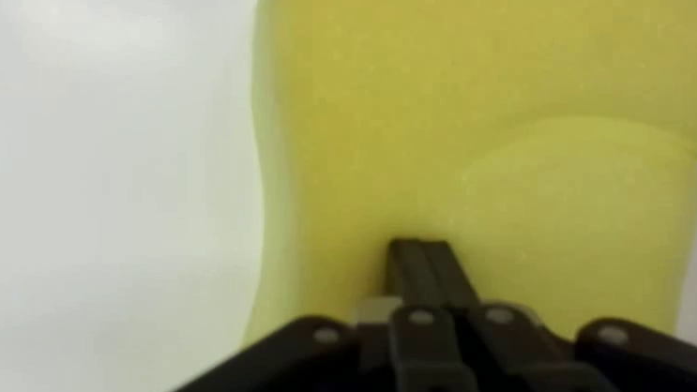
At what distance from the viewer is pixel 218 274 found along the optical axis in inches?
8.92

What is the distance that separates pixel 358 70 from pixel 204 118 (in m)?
0.076

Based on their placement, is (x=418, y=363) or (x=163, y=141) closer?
(x=418, y=363)

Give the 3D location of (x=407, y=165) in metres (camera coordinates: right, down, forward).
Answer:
(0.014, -0.007, 0.168)

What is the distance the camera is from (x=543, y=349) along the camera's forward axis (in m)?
0.117

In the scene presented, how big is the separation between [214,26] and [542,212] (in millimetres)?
121

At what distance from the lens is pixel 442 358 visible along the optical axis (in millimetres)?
110

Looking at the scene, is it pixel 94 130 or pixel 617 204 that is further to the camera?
pixel 94 130

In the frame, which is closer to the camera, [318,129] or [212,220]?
[318,129]

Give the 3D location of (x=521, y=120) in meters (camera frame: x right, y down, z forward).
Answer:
(0.041, -0.018, 0.169)

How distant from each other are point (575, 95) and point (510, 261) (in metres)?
0.043

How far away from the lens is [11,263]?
214 millimetres

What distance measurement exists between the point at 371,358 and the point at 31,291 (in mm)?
142

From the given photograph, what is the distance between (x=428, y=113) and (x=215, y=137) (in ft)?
0.278

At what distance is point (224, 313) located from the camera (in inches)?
8.96

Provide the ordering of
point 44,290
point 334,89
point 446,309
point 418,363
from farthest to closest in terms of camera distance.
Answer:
point 44,290 → point 334,89 → point 446,309 → point 418,363

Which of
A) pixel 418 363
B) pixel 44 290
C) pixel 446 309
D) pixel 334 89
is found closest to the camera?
pixel 418 363

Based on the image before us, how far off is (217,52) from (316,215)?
8.3 centimetres

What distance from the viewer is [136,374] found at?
8.78 inches

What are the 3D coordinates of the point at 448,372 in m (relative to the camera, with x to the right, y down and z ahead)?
(0.015, 0.026, 0.103)

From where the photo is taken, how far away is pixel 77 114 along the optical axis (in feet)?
0.709

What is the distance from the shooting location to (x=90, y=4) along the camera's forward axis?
21.5 centimetres

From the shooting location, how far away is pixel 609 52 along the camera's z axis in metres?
0.169
